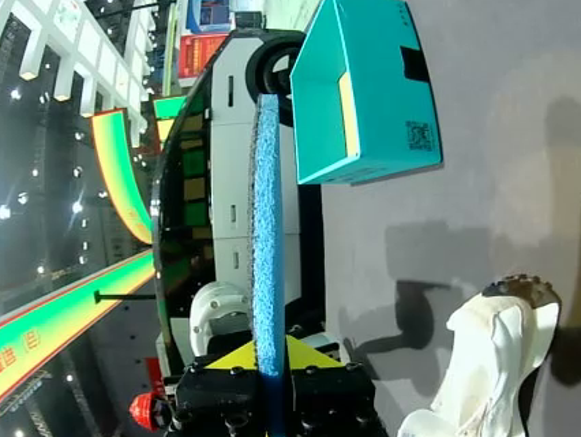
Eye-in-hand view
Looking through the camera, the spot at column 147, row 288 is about 6.3 m away.
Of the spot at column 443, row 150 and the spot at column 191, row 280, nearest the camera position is the spot at column 443, row 150.
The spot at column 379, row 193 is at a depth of 0.6 m.
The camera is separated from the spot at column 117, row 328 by 5.7 m.
